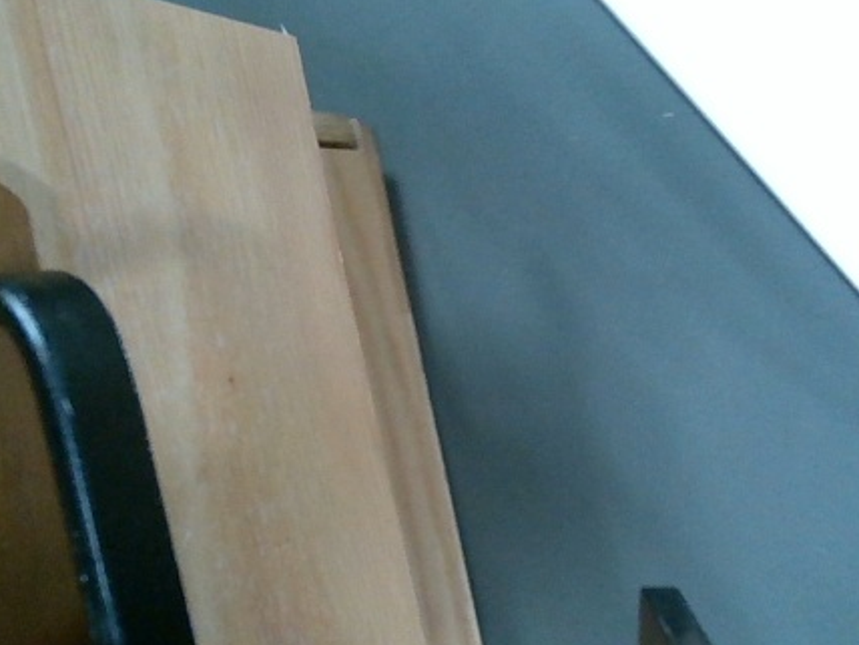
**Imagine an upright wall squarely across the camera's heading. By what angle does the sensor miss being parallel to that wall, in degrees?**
56 deg

